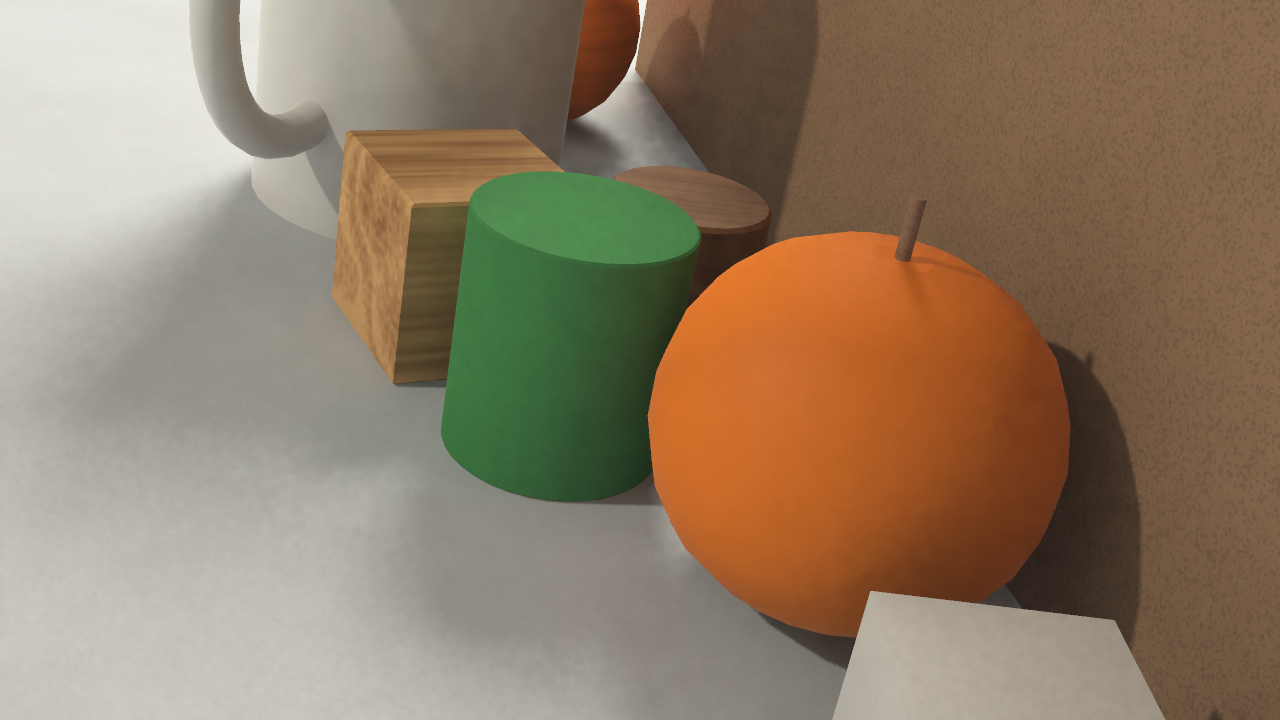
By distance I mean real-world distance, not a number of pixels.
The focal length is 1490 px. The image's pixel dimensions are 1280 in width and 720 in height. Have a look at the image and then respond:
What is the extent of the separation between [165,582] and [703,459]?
85mm

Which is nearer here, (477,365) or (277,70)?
(477,365)

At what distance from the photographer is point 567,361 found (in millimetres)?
253

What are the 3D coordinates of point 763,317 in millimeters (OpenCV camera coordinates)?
(18, -6, 221)

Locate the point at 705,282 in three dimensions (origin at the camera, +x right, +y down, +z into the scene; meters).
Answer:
(0.014, -0.016, 0.310)

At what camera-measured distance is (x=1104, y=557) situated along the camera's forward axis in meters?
0.24

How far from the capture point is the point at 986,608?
0.653ft

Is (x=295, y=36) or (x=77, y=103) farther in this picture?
(x=77, y=103)

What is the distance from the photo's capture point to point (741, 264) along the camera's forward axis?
0.781 feet

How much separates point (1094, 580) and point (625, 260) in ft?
0.30

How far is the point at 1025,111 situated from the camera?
0.876 feet

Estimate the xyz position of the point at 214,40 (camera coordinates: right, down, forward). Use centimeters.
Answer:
(-8.6, -6.4, 29.9)

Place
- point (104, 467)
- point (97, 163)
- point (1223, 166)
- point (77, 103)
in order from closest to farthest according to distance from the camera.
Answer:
point (1223, 166), point (104, 467), point (97, 163), point (77, 103)

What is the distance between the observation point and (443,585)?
24.0cm

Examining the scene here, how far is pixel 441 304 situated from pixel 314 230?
75 mm

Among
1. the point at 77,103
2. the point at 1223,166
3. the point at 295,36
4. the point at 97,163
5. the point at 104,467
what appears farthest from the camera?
the point at 77,103

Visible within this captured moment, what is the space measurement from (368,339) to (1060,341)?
0.14 m

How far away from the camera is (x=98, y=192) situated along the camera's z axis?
350mm

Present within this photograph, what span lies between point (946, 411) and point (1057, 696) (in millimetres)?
44

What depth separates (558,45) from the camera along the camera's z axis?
34.7 centimetres

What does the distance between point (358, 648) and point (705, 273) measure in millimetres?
120

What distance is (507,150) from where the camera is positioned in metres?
0.31

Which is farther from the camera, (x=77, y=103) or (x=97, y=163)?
(x=77, y=103)
